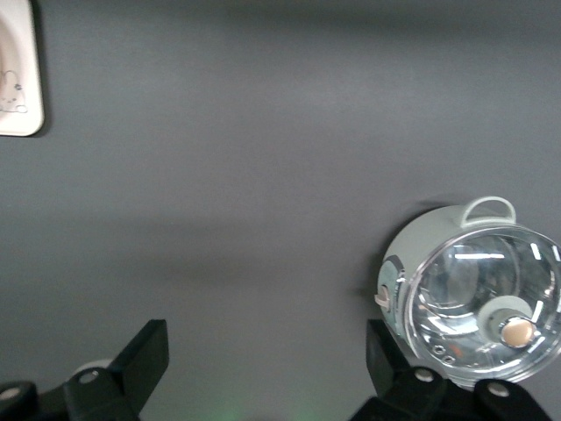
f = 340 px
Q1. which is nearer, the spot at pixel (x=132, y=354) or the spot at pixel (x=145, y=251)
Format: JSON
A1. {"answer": "spot at pixel (x=132, y=354)"}

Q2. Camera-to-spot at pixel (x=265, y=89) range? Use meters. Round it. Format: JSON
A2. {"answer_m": 0.53}

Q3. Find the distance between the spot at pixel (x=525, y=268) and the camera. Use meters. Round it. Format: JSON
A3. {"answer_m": 0.48}

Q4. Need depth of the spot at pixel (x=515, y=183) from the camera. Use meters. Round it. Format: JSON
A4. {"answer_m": 0.56}

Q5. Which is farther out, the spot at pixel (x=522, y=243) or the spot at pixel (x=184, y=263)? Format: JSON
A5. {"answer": "spot at pixel (x=184, y=263)"}

